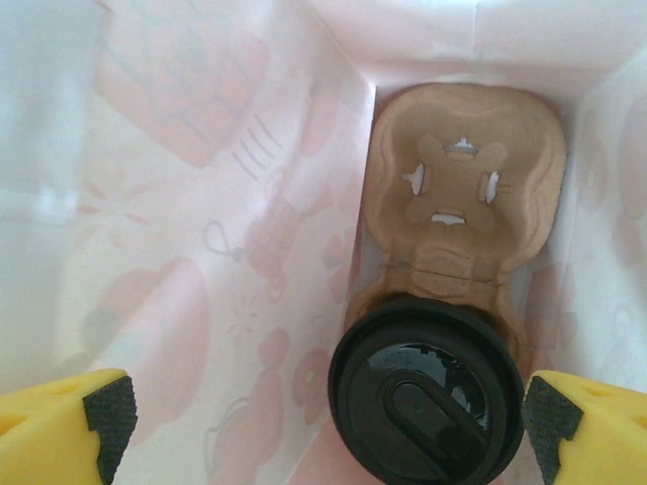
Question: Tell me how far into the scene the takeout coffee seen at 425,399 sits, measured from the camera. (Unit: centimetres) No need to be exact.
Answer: 17

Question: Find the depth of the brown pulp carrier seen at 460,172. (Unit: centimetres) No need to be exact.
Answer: 25

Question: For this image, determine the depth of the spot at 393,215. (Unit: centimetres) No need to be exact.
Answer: 24

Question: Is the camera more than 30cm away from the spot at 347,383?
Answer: no

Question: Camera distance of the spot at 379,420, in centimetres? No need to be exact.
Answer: 18

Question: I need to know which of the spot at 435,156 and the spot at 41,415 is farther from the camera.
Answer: spot at 435,156

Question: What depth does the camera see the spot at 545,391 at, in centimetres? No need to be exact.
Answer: 8

